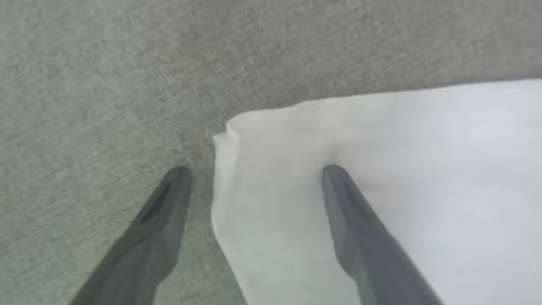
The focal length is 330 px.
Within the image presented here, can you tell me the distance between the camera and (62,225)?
9.8 centimetres

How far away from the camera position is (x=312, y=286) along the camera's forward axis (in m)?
0.099

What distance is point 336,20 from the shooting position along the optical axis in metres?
0.093

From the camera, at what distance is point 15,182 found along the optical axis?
0.097 m

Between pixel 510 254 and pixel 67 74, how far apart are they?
0.464 ft

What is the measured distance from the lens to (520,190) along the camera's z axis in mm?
96

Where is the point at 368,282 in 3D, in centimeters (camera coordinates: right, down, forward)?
(2.1, 2.7, 7.0)

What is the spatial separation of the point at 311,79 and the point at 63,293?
98mm

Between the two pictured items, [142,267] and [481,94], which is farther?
[481,94]

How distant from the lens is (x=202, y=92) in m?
0.095

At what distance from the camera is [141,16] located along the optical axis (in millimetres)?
94

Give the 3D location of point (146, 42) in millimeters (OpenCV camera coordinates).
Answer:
(-35, -31, 94)

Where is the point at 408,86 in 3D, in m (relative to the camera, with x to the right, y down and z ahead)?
(0.039, -0.019, 0.094)

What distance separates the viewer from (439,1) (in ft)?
0.302

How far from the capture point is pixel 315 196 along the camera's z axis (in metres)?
0.097

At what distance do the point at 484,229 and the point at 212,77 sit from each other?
9.1 centimetres

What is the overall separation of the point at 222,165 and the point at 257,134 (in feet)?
0.044

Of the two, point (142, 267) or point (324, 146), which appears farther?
point (324, 146)

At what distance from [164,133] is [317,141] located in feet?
0.144

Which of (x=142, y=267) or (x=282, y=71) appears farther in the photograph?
(x=282, y=71)
